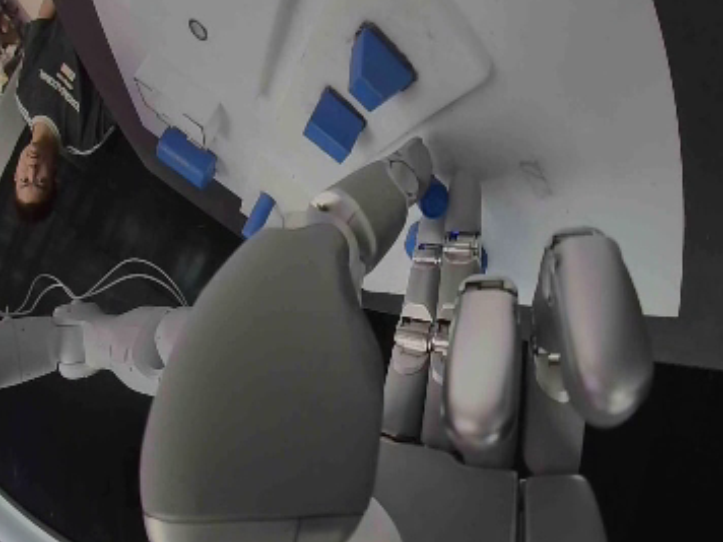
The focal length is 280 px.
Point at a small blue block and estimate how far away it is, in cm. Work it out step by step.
Position in the image: (376, 72)
Edges: (353, 49), (395, 93)
Apparent span = sqrt((395 - 353)^2 + (93 - 49)^2) = 61 px
Physical span: about 1.8 cm
Distance = focal length * physical span / apparent span = 280 * 1.8 / 61 = 8.3 cm
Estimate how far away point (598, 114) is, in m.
0.069
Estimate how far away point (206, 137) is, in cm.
18.0
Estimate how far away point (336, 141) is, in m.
0.109
